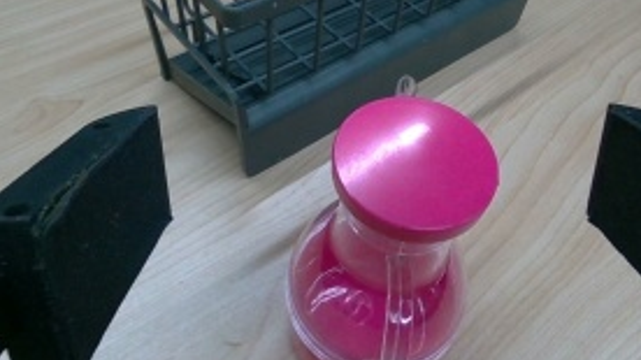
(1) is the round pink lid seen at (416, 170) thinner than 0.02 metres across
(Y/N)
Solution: N
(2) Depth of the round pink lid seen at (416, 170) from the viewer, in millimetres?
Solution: 126 millimetres or so.
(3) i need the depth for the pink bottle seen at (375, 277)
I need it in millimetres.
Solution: About 145 millimetres from the camera.
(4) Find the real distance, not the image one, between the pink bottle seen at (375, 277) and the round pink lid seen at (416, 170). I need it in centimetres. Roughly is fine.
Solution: That's roughly 4 centimetres.
